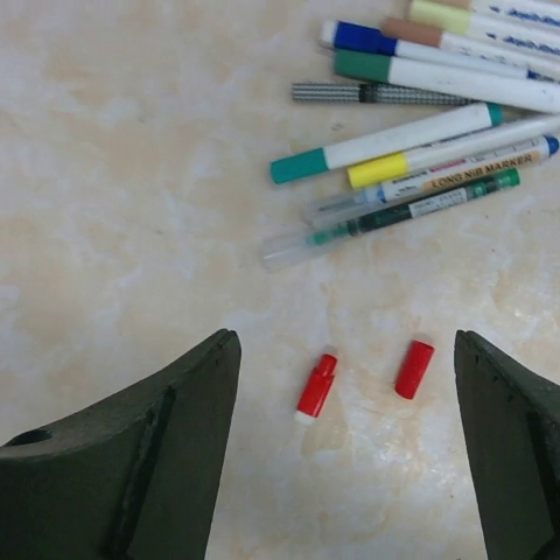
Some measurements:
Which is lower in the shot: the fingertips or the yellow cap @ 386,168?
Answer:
The fingertips.
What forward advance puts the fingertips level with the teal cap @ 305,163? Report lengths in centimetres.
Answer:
~13.5 centimetres.
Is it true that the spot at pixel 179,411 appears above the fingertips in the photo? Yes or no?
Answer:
No.
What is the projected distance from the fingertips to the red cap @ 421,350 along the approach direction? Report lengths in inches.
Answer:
~2.6 inches.
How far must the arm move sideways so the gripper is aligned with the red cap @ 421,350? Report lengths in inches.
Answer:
Right by 1.6 inches.
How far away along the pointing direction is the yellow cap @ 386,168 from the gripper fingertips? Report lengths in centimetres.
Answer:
~13.1 centimetres.
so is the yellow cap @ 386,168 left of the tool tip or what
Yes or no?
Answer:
No.
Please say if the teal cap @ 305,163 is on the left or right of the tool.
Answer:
Left.
